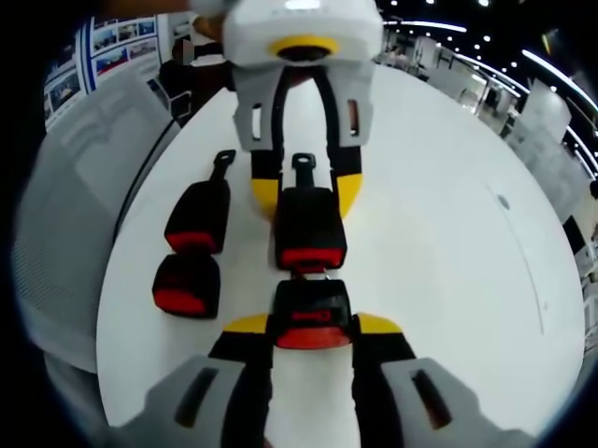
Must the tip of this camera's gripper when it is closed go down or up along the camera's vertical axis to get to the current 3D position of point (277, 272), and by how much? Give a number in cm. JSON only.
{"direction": "up", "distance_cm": 2.7}

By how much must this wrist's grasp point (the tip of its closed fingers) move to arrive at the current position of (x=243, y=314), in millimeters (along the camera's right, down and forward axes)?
(-50, 1, 6)

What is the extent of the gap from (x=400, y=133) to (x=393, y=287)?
29.5cm

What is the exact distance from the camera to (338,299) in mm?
117

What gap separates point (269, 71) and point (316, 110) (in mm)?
282

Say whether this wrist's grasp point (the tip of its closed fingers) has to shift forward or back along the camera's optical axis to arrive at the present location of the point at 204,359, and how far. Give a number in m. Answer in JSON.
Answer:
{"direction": "back", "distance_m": 0.071}

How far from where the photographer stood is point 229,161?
0.223 meters

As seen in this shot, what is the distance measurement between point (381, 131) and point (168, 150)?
14.63 inches

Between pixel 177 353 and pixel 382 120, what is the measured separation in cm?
46.0

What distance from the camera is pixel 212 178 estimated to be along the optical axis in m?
0.201

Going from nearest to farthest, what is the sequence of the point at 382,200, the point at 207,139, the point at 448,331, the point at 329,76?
1. the point at 329,76
2. the point at 448,331
3. the point at 382,200
4. the point at 207,139

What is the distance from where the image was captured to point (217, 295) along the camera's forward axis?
130 mm

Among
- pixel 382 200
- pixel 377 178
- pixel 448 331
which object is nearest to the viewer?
pixel 448 331

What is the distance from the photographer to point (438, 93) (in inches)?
28.92

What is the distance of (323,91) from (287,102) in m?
0.315

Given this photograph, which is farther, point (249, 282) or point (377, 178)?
point (377, 178)

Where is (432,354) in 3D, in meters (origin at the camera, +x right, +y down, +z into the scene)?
(0.102, 0.102, 0.111)

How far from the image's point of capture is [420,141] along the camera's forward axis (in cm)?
29.8

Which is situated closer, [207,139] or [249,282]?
[249,282]

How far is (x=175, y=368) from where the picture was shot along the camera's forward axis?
9.8 centimetres

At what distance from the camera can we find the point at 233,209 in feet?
0.610

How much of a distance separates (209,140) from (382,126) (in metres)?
0.304

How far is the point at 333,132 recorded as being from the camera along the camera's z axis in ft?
0.407

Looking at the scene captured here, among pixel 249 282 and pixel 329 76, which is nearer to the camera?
pixel 329 76

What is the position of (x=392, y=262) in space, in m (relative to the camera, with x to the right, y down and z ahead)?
(0.076, 0.030, 0.160)

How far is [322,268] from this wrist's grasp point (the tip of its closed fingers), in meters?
0.037

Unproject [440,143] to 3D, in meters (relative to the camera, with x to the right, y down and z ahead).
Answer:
(0.276, -0.176, 0.310)
